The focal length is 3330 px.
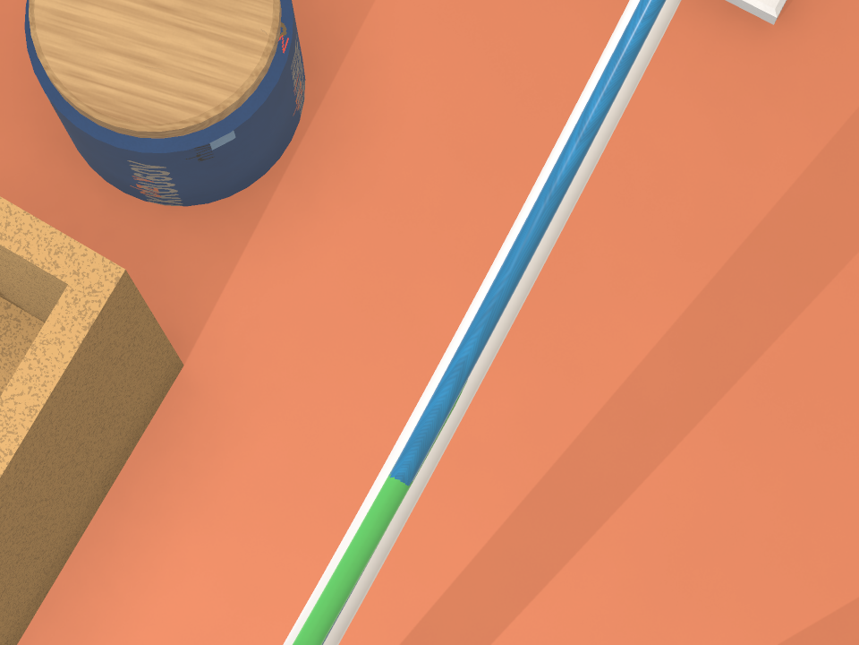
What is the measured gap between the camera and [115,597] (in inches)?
45.44

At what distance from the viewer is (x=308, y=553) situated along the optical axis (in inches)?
45.52

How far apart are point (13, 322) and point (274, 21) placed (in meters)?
0.174

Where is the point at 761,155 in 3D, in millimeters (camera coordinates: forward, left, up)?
(1175, -117, 59)

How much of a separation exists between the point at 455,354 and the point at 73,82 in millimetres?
201

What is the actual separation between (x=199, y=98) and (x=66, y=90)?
42 millimetres

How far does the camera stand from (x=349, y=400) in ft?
3.817

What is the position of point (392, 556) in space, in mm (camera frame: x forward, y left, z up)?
(1156, 13, -81)

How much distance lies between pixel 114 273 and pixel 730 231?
0.978 feet

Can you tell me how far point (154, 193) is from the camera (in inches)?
45.06

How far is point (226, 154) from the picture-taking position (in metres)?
1.098

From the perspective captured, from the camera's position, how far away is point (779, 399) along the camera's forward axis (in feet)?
3.816

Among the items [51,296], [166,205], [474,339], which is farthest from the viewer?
[166,205]

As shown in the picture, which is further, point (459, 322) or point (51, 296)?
point (459, 322)

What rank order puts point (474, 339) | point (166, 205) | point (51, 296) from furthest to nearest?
point (166, 205) → point (51, 296) → point (474, 339)

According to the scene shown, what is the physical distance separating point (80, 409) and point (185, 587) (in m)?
0.162

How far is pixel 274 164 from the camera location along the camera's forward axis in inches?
46.01

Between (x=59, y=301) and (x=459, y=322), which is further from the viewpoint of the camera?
(x=459, y=322)

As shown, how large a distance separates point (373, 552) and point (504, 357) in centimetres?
28.1

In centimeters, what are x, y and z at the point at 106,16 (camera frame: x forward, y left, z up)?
(105.4, 10.2, 9.7)

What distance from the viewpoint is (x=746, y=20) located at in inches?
46.52

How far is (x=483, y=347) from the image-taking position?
91.5 cm

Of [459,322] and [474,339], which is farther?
[459,322]
